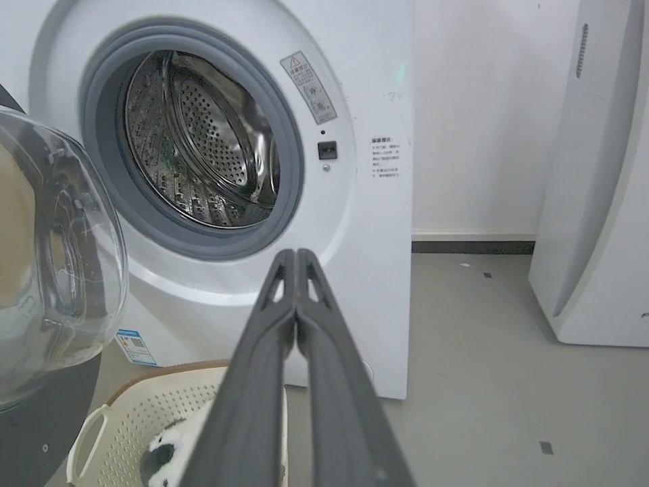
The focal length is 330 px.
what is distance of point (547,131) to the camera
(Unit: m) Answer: 0.800 m
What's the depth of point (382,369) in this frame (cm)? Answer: 57.4 cm
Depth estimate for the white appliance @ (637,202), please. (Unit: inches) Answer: 20.1 in
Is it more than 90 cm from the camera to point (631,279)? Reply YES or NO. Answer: NO
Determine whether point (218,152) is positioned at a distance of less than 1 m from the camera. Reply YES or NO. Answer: YES
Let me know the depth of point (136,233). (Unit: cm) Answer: 53.2 cm
